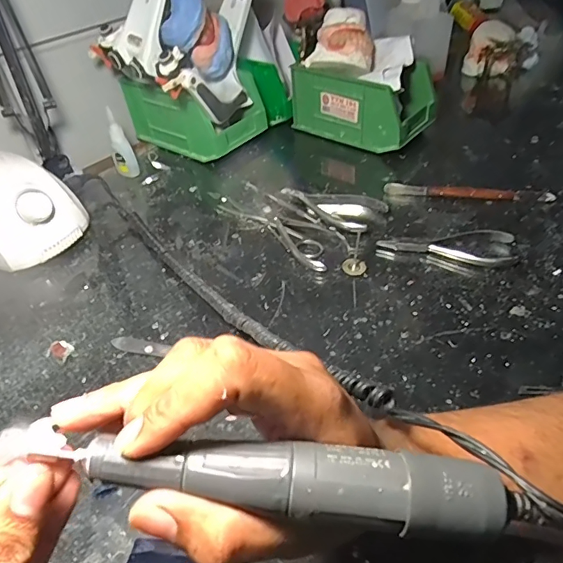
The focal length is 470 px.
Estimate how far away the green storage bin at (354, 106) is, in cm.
62.2
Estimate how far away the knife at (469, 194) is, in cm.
50.8
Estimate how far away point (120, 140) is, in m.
0.560
